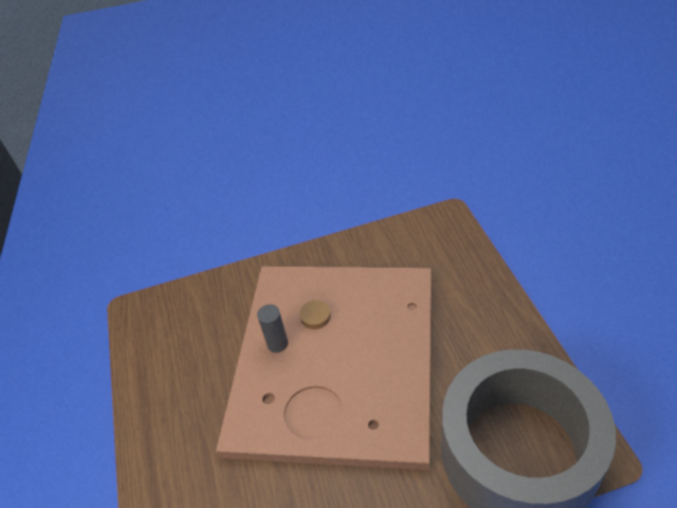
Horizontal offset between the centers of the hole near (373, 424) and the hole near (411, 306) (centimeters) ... 10.9
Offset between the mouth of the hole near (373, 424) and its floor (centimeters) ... 0.6
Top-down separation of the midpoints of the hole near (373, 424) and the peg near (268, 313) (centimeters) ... 10.5
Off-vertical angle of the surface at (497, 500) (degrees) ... 0
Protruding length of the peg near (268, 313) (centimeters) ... 4.1
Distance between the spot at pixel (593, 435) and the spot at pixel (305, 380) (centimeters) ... 20.5
